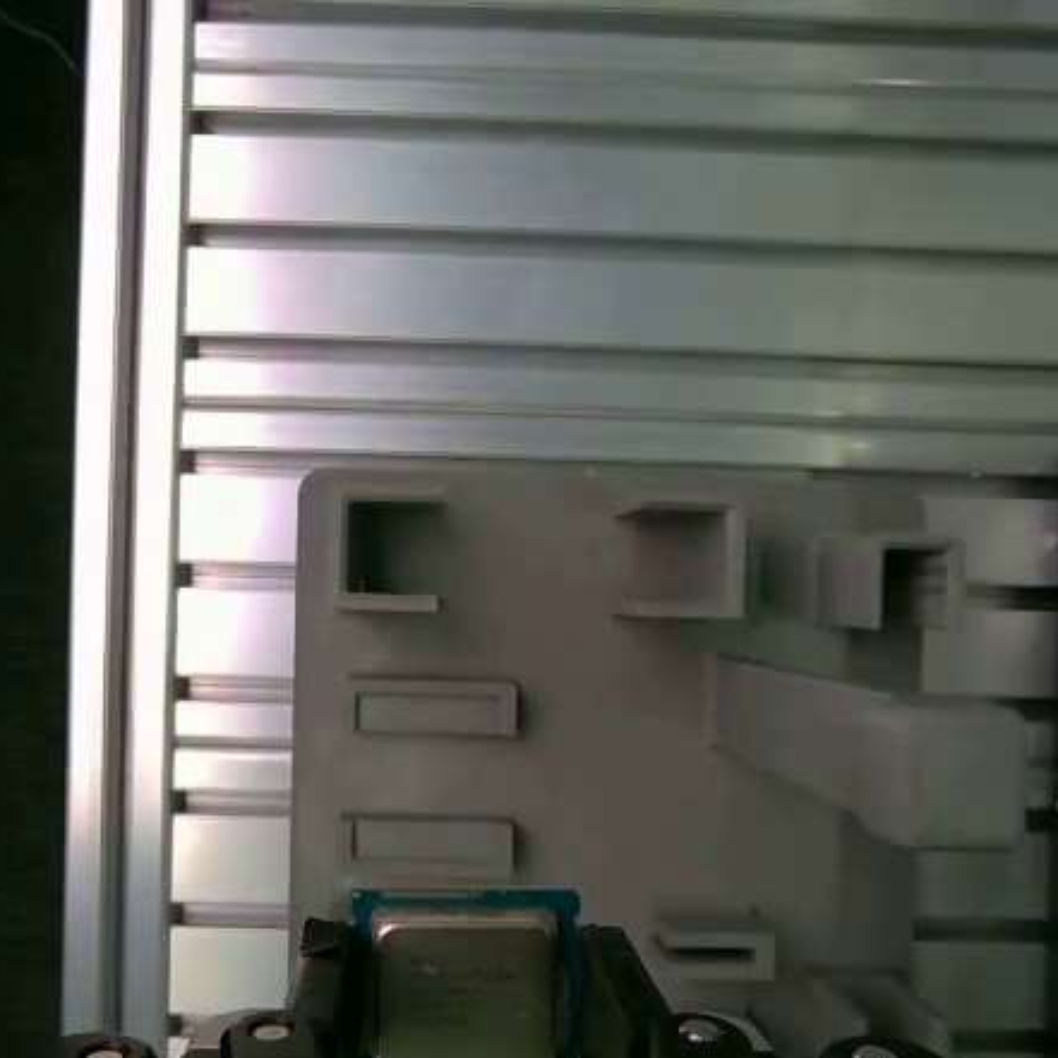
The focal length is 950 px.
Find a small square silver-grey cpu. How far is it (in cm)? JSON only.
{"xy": [466, 982], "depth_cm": 15.1}
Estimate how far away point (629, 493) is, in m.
0.33
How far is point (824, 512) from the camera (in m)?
0.33
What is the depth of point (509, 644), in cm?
32.7
